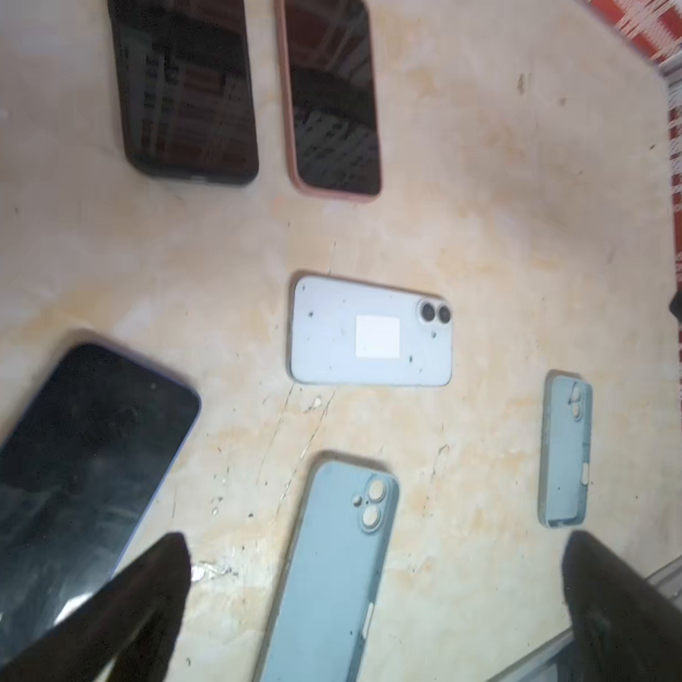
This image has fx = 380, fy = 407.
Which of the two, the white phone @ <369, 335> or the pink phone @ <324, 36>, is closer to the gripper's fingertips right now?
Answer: The white phone.
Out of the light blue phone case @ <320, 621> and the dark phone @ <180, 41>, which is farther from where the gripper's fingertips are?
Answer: The dark phone.
